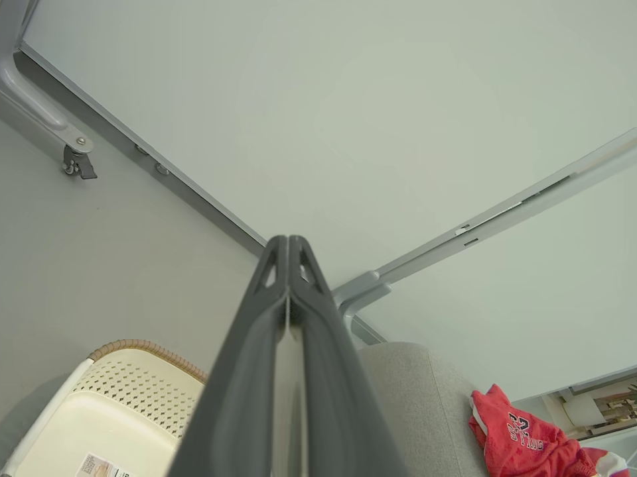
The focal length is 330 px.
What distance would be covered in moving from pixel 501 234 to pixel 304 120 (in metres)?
0.562

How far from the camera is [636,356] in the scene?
1.211 meters

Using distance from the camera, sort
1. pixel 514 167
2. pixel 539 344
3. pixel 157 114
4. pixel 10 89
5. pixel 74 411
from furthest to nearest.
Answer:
pixel 539 344 > pixel 514 167 > pixel 157 114 > pixel 10 89 > pixel 74 411

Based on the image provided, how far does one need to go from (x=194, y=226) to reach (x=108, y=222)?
211mm

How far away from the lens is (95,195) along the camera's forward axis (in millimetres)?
584

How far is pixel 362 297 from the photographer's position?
97.1cm

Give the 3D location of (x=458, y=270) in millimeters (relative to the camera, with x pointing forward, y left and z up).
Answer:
(927, -373, -86)

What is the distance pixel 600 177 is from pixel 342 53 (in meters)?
0.624

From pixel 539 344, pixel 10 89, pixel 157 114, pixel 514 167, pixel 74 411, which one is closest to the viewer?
pixel 74 411

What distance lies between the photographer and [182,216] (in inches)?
29.45

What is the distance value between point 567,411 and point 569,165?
4492mm

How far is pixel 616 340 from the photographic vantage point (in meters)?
1.143

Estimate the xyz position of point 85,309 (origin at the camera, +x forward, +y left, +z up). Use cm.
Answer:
(47.7, 37.1, -11.4)

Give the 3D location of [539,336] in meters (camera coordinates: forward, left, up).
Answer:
(1.124, -0.708, -0.315)

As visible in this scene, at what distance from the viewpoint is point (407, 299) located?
1.002 metres

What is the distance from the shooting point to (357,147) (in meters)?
0.687

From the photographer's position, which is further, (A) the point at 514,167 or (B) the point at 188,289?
(A) the point at 514,167

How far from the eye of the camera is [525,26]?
0.556 meters

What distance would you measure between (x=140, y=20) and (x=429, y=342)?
1.175 metres

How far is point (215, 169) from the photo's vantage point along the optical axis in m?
0.706

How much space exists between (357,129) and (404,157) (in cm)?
12.1

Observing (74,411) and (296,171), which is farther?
(296,171)
